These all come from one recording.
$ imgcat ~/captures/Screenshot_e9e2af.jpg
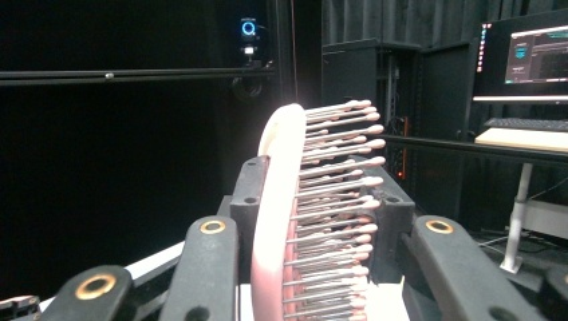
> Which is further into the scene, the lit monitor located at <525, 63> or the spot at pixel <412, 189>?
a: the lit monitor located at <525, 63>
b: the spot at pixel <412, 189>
b
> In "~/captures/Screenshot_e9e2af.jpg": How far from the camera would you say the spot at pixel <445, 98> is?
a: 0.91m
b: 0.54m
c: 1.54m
c
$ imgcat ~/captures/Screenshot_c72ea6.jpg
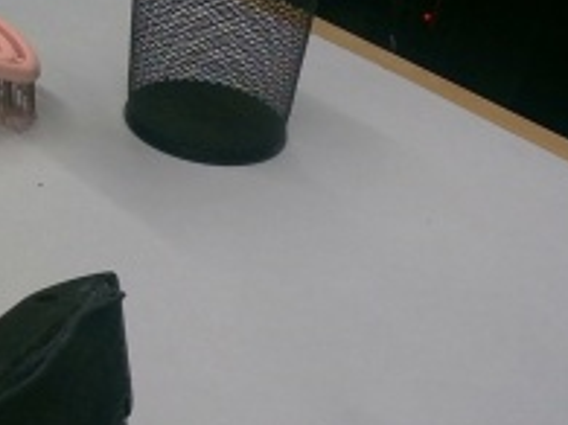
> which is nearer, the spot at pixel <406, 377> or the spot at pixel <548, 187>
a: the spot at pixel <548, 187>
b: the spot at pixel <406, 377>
b
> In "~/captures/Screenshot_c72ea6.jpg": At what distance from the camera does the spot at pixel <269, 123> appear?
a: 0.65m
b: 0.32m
b
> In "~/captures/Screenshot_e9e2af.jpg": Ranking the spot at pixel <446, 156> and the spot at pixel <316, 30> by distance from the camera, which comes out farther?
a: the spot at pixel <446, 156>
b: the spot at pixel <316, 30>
a
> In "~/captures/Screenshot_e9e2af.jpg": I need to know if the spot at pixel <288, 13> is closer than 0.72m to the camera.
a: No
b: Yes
a
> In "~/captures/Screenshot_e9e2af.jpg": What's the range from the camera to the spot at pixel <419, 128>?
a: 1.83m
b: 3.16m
a
